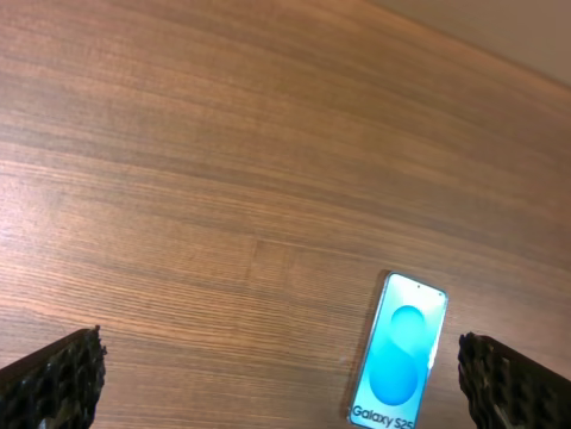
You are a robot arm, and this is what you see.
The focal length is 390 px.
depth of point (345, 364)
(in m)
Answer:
Roughly 0.360 meters.
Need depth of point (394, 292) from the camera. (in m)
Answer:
Around 0.376 meters.
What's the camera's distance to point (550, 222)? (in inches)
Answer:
17.8 inches, roughly.
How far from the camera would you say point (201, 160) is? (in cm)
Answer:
I'd say 35.1 centimeters.
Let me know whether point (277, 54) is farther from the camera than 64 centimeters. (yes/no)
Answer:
No
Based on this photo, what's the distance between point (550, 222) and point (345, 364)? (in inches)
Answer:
Roughly 12.0 inches.
